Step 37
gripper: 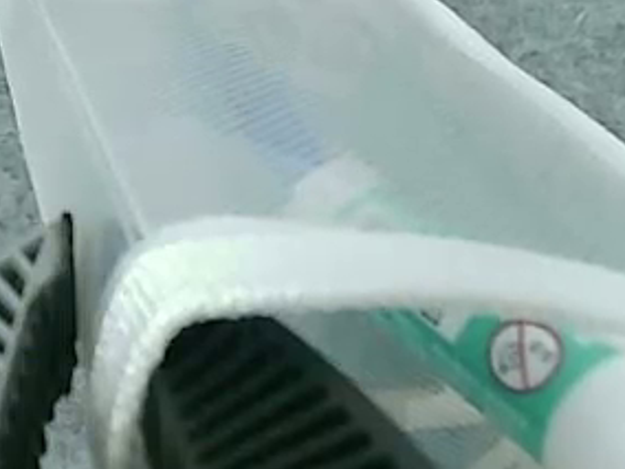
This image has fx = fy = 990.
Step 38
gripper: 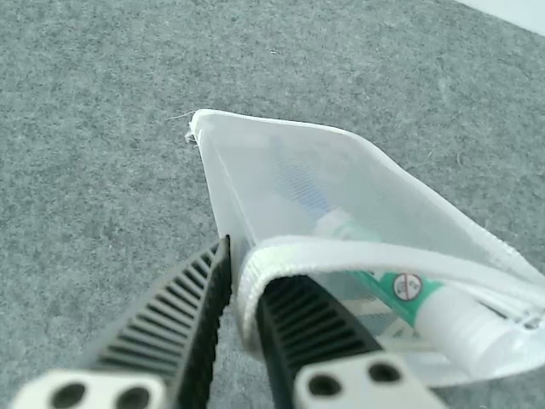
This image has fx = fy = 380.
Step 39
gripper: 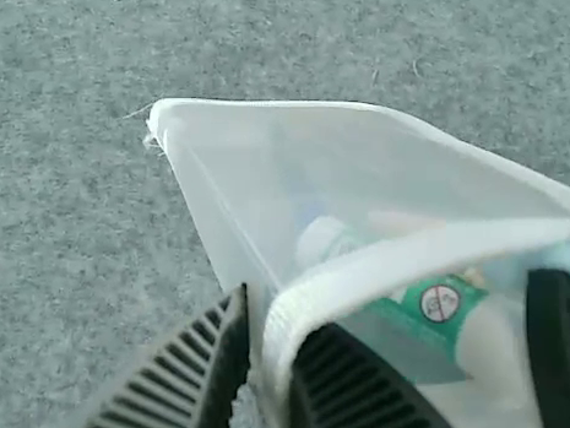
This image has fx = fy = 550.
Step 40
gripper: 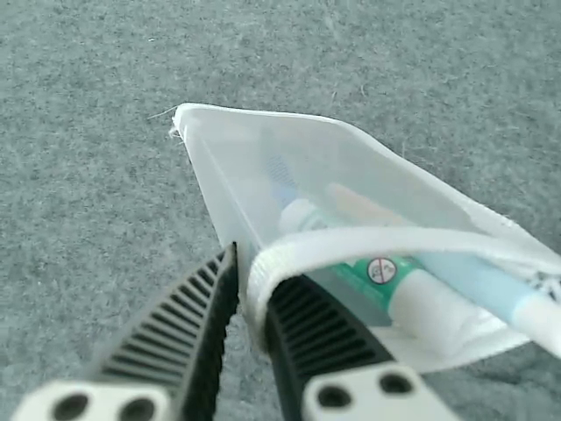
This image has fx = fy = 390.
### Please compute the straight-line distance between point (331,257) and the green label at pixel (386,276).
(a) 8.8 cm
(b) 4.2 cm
(b)

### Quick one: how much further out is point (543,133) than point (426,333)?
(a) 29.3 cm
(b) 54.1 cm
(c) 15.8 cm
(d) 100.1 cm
(c)

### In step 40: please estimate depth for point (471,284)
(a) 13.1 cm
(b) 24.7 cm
(a)

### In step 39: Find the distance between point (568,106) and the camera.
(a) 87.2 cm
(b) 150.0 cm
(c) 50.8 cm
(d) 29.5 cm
(d)

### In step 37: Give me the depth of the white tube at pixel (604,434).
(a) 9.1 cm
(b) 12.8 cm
(b)

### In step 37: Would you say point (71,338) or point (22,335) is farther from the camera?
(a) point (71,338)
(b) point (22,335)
(a)

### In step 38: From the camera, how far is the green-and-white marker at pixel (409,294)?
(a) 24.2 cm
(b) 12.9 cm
(b)

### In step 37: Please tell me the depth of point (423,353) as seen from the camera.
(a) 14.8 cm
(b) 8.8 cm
(a)

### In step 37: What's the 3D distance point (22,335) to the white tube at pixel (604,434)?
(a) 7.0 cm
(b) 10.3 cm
(a)

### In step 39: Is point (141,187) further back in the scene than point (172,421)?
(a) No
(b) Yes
(b)

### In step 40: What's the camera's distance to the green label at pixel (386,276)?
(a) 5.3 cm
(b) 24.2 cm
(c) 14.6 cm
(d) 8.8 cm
(c)

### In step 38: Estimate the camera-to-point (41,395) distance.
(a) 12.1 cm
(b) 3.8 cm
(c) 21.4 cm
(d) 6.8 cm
(d)

